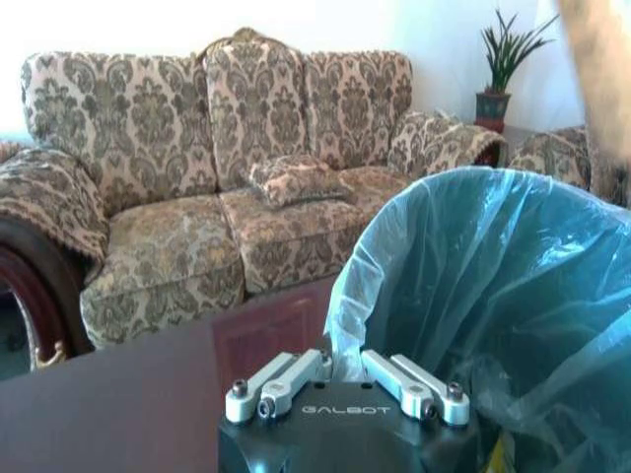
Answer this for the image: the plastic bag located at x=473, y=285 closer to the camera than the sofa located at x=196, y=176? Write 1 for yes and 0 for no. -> 1
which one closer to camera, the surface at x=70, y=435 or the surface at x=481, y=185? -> the surface at x=481, y=185
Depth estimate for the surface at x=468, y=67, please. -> 2.589 m
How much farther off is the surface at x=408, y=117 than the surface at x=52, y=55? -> 0.688 m
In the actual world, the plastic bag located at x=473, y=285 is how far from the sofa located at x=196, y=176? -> 1.553 m
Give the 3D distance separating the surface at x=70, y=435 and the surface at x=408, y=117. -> 1.966 m
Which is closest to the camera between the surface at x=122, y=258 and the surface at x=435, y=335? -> the surface at x=435, y=335
